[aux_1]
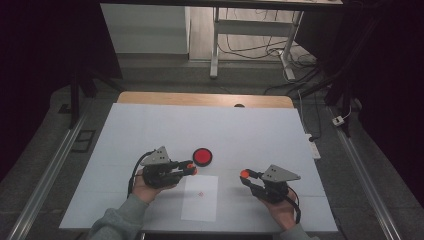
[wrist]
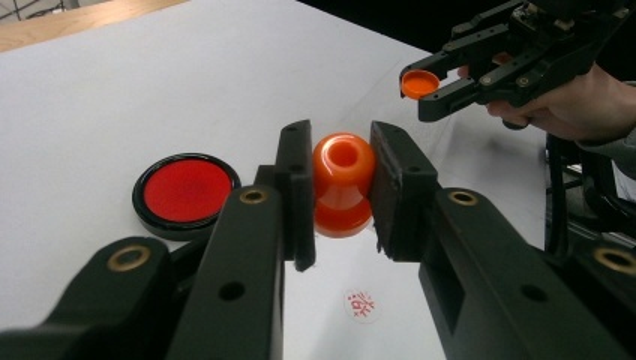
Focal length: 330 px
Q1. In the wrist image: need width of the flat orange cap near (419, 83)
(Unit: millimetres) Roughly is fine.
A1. 27 millimeters.

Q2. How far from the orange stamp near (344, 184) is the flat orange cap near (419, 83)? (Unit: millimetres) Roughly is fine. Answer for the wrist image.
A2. 175 millimeters.

